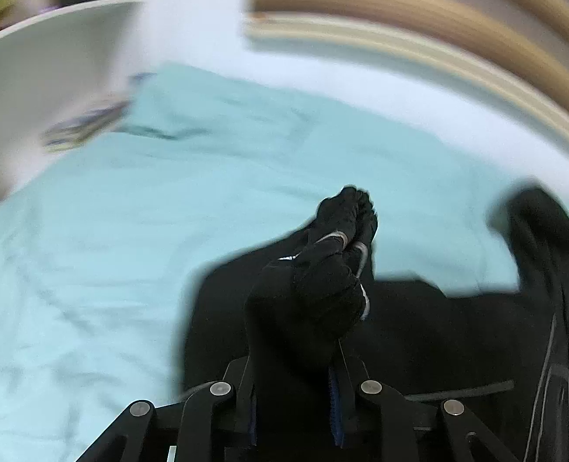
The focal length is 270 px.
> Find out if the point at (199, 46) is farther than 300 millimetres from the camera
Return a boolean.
true
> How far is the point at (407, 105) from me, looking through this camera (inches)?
around 20.9 inches
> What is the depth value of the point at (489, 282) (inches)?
around 11.5 inches
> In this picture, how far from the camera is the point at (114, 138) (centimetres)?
around 45.9 centimetres
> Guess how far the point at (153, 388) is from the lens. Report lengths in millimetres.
around 176 millimetres
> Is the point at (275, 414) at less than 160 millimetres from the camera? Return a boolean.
true
